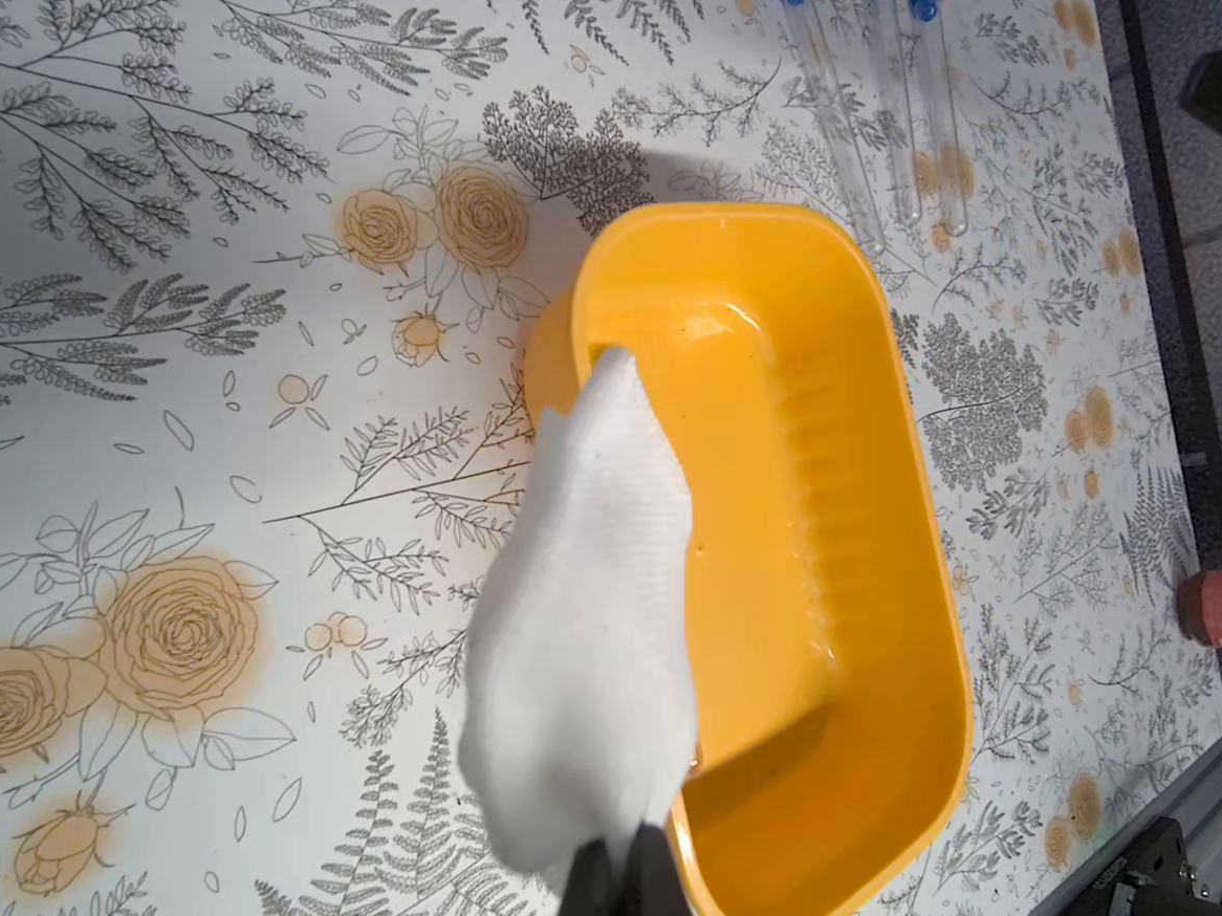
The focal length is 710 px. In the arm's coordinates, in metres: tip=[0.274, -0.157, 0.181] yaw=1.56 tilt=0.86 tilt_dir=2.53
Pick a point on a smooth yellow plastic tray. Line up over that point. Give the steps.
Smooth yellow plastic tray: at (738, 292)
Going straight down, the gripper lands at: (333, 719)
Error right in the image ≈ 0.167 m
Error up in the image ≈ 0.172 m
Image right, in the arm's axes = (cos(yaw), sin(yaw)) = (cos(1.56), sin(1.56)) = (0.011, 1.000)
Image up, in the arm's axes = (-sin(yaw), cos(yaw)) = (-1.000, 0.011)
Move = error right × image right + error up × image up = 0.167 × (0.011, 1.000) + 0.172 × (-1.000, 0.011) = (-0.170, 0.169) m
New position = tip + move = (0.274, -0.157) + (-0.170, 0.169) = (0.104, 0.012) m
Distance to move = √((-0.170)² + 0.169²) = 0.240 m
Lined up before moving (within 0.02 m)? 0.240 ≥ 0.02, so no
